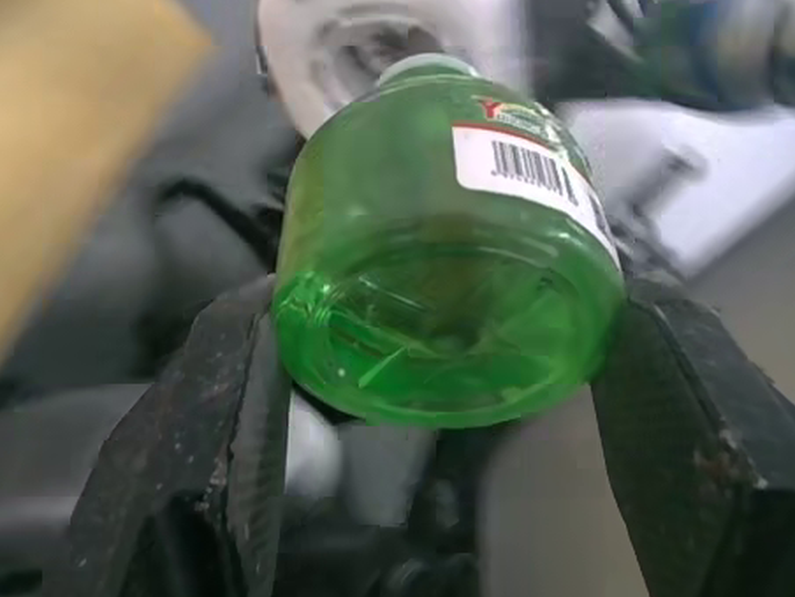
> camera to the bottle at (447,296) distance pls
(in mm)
82mm
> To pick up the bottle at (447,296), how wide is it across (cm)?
4.1cm
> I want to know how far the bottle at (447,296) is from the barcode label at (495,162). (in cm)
1.7cm
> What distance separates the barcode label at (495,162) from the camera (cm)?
8.1cm
